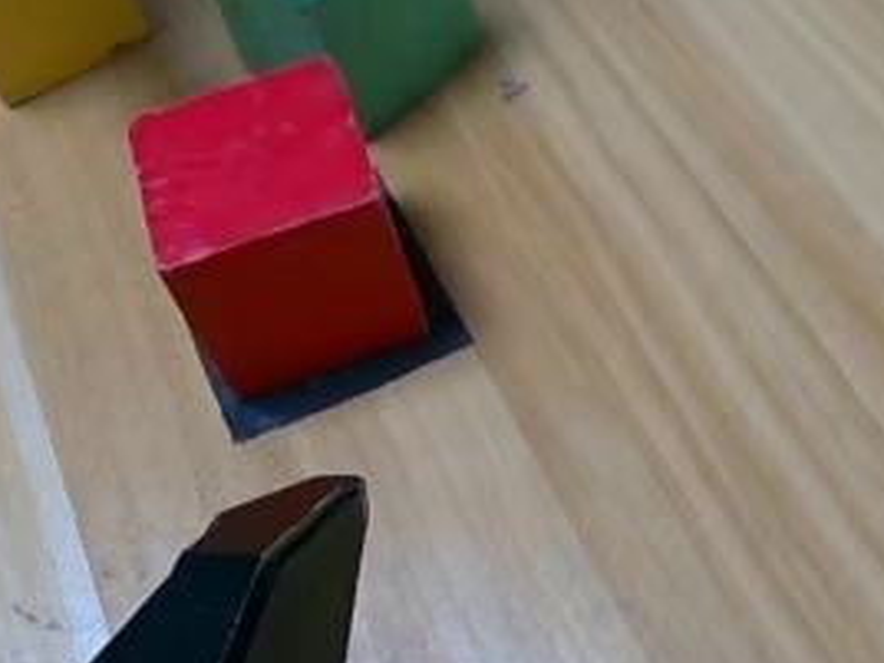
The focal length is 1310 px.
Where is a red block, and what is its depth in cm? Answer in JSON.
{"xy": [282, 258], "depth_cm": 22.5}
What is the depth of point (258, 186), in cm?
22.6
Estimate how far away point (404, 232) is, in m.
0.270
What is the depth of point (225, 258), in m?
0.221
